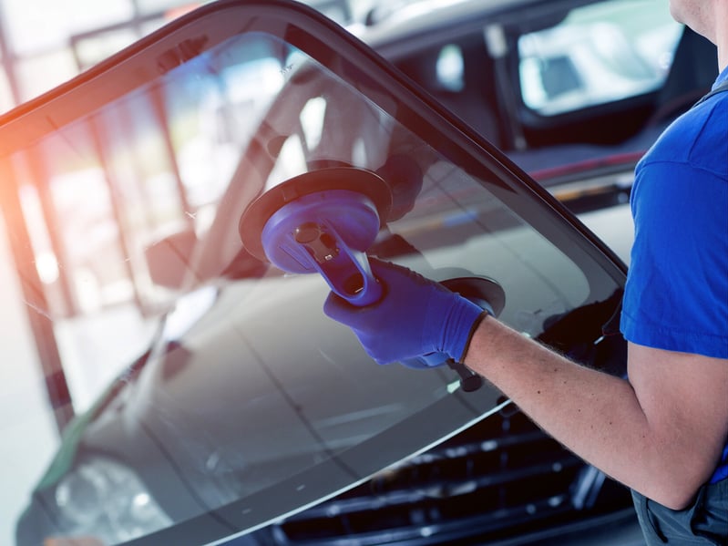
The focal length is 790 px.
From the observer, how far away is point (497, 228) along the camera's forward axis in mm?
1216

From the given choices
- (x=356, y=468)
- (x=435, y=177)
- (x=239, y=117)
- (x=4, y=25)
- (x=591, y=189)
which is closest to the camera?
(x=435, y=177)

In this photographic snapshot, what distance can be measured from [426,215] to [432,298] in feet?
0.62

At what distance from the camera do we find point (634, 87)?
3.00 meters

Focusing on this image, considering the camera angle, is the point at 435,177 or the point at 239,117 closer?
the point at 435,177

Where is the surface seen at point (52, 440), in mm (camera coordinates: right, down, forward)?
(-566, 304, 1427)

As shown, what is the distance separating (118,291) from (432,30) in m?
1.73

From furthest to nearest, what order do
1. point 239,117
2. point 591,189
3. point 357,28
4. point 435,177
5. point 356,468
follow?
point 357,28, point 591,189, point 239,117, point 356,468, point 435,177

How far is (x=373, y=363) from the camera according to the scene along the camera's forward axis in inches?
49.7

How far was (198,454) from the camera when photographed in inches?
53.1

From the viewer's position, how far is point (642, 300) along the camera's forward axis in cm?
86

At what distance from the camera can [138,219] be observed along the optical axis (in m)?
2.16

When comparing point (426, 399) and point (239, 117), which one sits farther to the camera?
point (239, 117)

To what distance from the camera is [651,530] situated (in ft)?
3.31

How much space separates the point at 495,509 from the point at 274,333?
0.71 meters

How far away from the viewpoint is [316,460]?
130cm

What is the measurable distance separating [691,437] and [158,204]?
5.51 ft

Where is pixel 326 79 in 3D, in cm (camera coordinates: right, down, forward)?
(-4, -23, 93)

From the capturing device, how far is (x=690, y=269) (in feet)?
2.70

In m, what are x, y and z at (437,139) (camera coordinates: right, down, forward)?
(0.09, -0.15, 0.91)

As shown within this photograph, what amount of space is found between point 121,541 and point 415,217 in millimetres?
720

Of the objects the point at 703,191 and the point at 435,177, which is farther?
the point at 435,177

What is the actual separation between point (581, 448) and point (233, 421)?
2.17 ft
